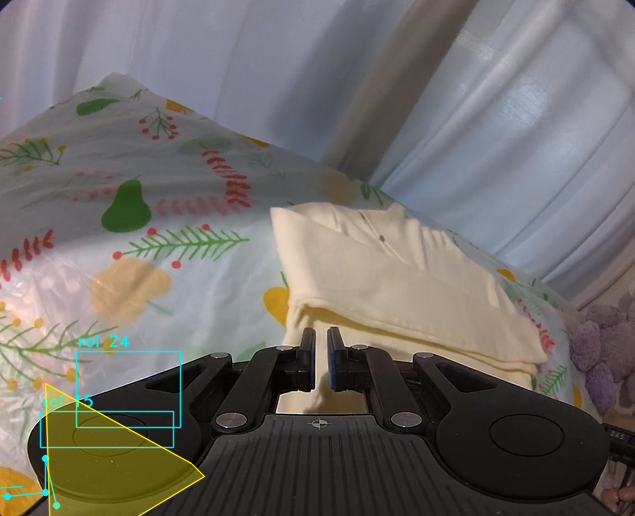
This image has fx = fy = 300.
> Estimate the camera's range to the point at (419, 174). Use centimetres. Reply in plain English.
51.9 cm, roughly.
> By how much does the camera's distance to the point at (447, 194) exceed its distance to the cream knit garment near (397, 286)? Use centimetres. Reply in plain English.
The point at (447, 194) sits 19.4 cm further back.
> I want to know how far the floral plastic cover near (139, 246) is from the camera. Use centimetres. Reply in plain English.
Approximately 25.7 cm.
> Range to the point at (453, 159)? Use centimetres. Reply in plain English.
About 48.6 cm.
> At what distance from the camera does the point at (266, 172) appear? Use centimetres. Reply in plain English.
Somewhere near 41.2 cm.
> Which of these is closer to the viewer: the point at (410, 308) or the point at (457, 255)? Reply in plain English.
The point at (410, 308) is the nearer one.
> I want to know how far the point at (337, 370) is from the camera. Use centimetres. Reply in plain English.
Somewhere near 9.7 cm.
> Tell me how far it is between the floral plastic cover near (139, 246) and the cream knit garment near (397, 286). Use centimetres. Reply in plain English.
Estimated: 29.4 cm.
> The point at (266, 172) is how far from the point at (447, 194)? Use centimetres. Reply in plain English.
Straight line: 36.2 cm.
